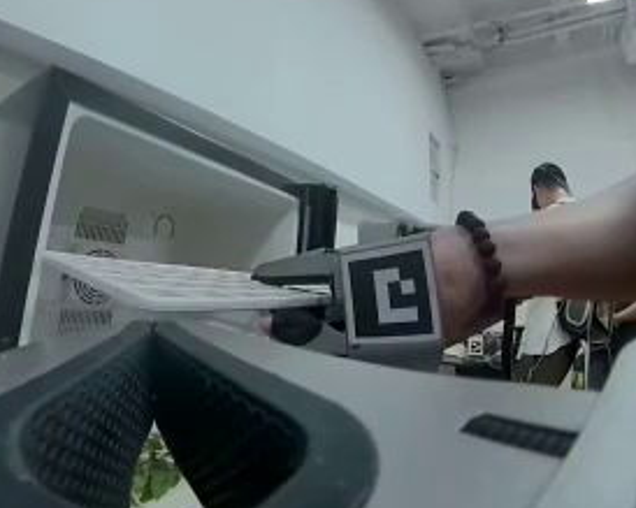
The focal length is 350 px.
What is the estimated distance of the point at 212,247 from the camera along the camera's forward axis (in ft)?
1.872

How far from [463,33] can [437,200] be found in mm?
1470

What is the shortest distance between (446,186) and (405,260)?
3.473m

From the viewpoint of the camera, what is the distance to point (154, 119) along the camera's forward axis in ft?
0.870

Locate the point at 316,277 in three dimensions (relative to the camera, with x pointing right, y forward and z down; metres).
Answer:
(-0.001, 0.297, 0.018)

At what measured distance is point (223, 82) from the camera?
984mm

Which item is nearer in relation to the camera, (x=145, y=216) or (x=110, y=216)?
(x=110, y=216)

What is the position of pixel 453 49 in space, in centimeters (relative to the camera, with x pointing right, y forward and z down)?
(141.3, 314.2, -177.1)

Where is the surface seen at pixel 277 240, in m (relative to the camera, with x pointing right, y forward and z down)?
(-0.058, 0.536, -0.020)

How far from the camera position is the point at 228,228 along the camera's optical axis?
55.9 centimetres

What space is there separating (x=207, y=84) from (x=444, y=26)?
9.178 ft

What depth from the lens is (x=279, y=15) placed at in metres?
1.217

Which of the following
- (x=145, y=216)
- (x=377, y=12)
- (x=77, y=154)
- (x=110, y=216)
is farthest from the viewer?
(x=377, y=12)

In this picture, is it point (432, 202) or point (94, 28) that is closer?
point (94, 28)

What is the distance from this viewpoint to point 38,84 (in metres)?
0.178

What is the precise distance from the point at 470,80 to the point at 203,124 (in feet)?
11.687

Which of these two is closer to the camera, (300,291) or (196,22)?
(300,291)

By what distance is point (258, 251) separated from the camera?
0.543m

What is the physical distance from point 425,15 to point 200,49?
259.2 cm

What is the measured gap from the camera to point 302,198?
1.761 feet

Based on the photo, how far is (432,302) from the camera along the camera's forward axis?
210 mm

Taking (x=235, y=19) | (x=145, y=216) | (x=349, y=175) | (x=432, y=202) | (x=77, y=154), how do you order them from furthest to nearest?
(x=432, y=202) > (x=349, y=175) > (x=235, y=19) > (x=145, y=216) > (x=77, y=154)

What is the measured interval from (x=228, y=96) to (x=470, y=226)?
3.174 ft
